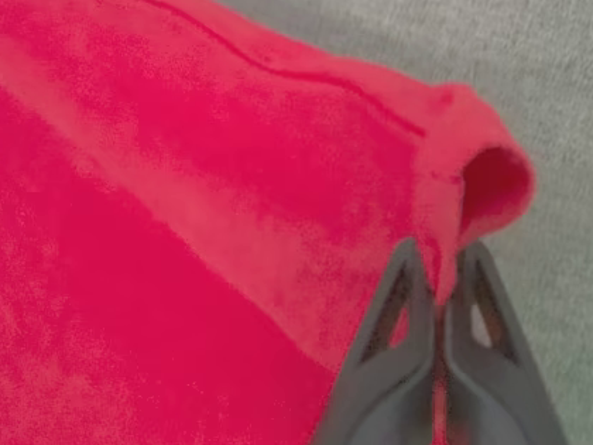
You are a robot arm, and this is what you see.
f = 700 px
Looking through the camera, the point at (527, 269) is about 6.0 inches away.
Looking through the camera, the point at (17, 431) is about 6.7 inches away.
Looking through the camera, the point at (240, 136) is about 6.7 inches away.
Looking through the camera, the point at (307, 3) is about 7.1 inches away.
Looking through the camera, the point at (175, 441) is about 6.3 inches away.
Looking through the camera, the point at (283, 105) is about 6.5 inches away.
